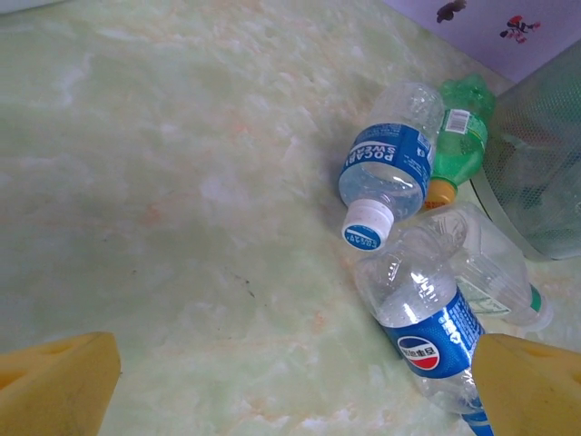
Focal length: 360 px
If the wrist camera rolled 180 degrees about its lens axis, on which side of the green bottle at column 468, row 100 would the white cap at column 368, row 222 appear, left or right?
Answer: right
Counting pixel columns from the left edge, does the white cap at column 368, row 222 sit in a lower-numbered column than the green bottle at column 468, row 100?
Answer: yes
If someone said the camera shows the Pocari bottle at column 384, row 179 on the gripper's left, would you agree or disagree?
Answer: disagree
With only the camera's flash as light, would the green bottle at column 468, row 100 receive more flash light than the white cap at column 368, row 222?
Answer: no
